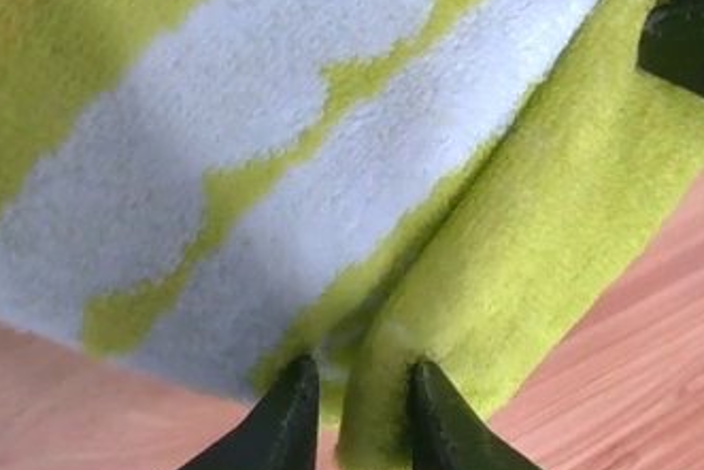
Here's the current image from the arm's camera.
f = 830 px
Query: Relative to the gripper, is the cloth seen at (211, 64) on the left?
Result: Yes
